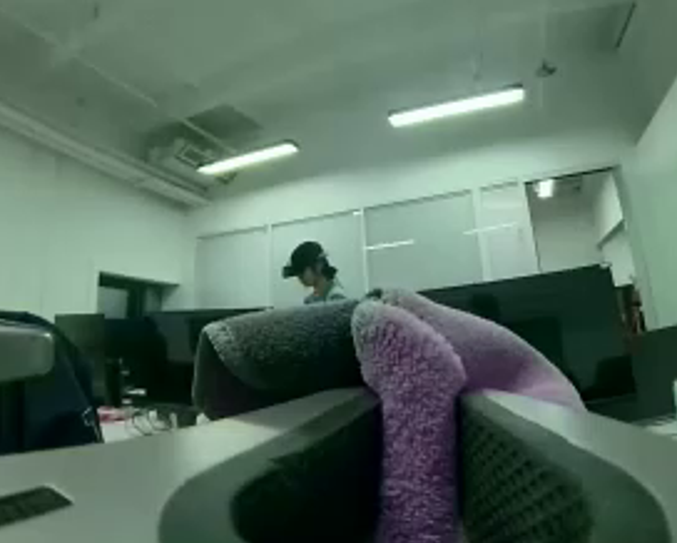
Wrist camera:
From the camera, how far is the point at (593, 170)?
approximately 3.19 meters
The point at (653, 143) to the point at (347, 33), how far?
approximately 3.16 meters
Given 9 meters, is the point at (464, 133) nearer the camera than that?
yep
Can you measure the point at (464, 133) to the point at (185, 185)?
approximately 3.91 meters
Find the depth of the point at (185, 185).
approximately 5.35 meters
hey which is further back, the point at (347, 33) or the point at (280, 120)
the point at (280, 120)
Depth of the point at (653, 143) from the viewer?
approximately 2.58 meters
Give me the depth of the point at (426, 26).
approximately 2.94 meters
